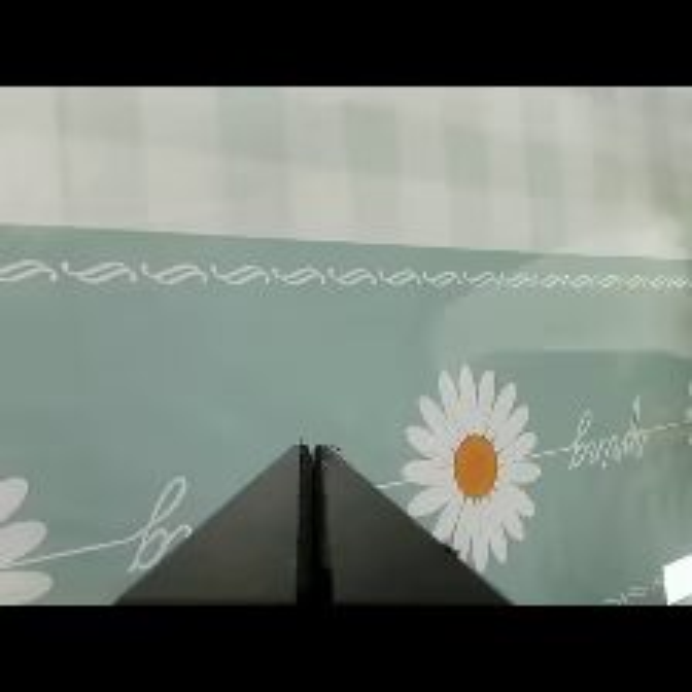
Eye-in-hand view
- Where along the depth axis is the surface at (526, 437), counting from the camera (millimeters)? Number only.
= 478
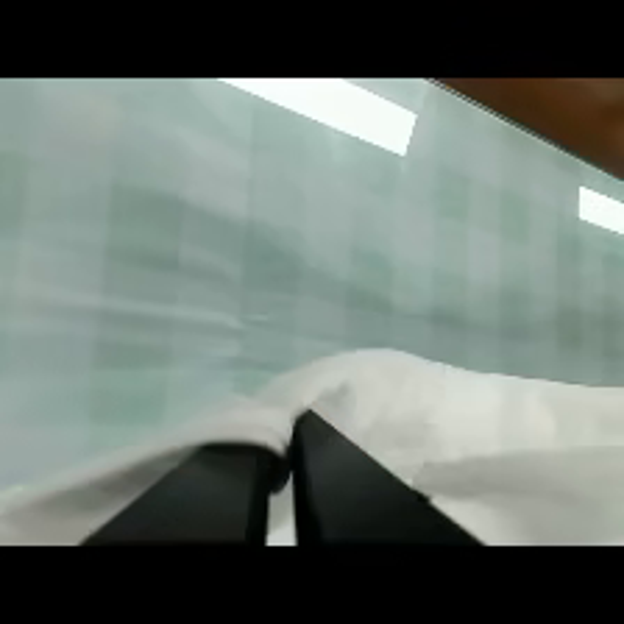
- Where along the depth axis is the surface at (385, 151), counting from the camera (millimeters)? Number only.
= 447
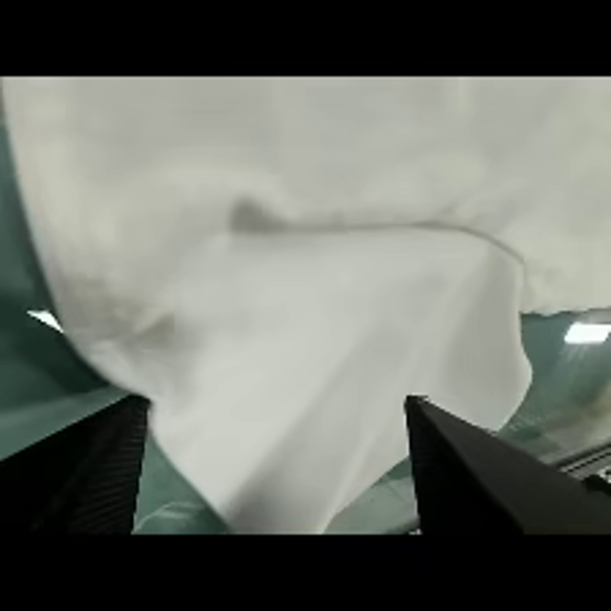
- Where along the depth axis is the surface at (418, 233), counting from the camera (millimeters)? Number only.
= 232
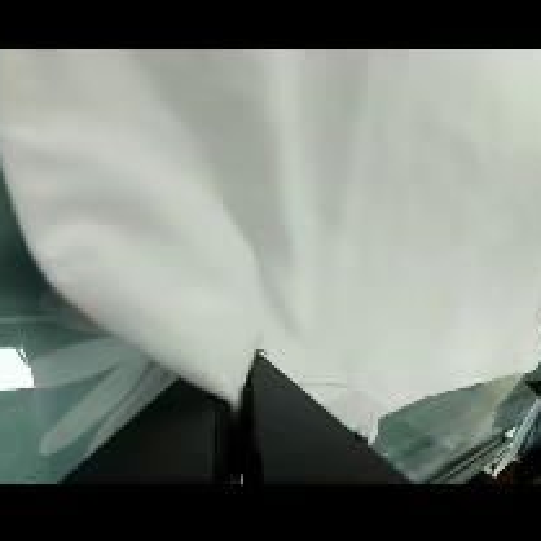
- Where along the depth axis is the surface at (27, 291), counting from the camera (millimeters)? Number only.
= 146
